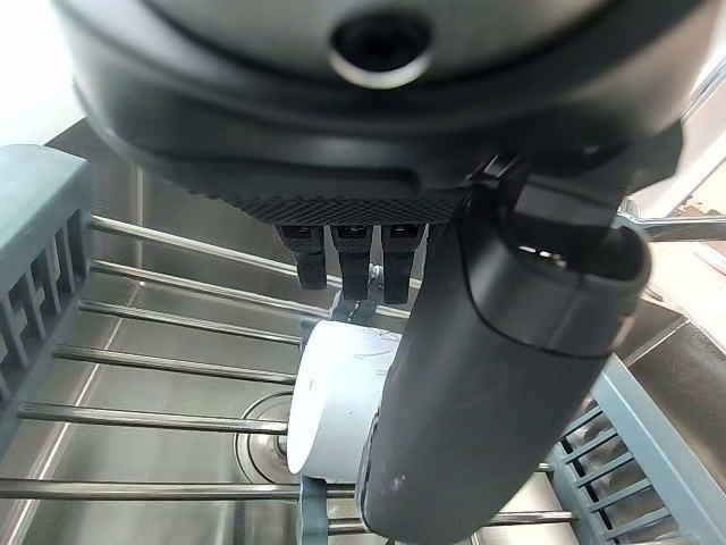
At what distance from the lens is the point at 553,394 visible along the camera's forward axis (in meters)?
0.07

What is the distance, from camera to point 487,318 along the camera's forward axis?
6.0 cm

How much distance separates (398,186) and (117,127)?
0.04 metres

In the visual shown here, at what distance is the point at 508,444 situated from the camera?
0.07 metres

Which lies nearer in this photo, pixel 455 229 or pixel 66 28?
pixel 66 28

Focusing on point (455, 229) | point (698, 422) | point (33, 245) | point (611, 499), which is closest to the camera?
point (455, 229)

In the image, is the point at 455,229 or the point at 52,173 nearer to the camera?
the point at 455,229

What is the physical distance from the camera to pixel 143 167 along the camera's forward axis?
0.193ft

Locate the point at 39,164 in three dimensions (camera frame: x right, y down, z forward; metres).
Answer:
(-0.161, -0.059, 0.161)

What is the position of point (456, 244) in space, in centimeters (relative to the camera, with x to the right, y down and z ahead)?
(1.5, -0.8, 6.7)

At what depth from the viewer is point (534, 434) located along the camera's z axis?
7.1 cm

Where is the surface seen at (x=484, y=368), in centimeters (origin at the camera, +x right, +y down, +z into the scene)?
(2.0, 1.5, 6.4)

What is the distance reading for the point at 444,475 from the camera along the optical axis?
0.273ft

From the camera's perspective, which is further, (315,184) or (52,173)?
(52,173)

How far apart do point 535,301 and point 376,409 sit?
0.334 feet

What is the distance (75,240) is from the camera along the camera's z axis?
184 millimetres

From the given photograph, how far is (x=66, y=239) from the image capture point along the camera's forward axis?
0.574 feet

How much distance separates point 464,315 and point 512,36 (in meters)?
0.04

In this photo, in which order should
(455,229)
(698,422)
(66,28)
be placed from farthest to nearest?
(698,422) > (455,229) > (66,28)

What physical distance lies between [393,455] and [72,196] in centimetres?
19.7

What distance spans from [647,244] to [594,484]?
0.791ft

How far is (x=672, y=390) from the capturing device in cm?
44.9

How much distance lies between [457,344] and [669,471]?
210mm
